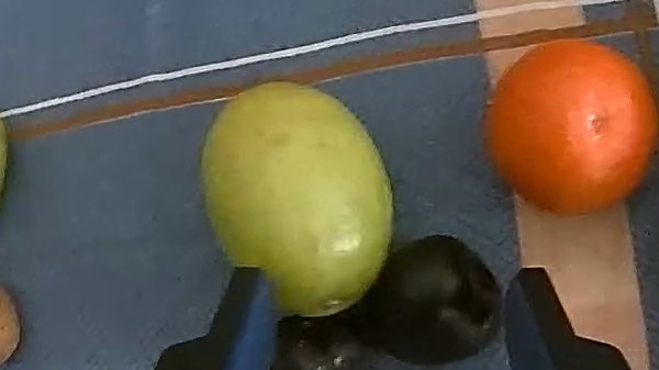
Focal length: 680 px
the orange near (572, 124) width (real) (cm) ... 3.5
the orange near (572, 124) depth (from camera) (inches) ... 5.0
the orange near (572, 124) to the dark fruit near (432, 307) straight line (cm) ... 4.6
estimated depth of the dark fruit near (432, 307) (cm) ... 13.2
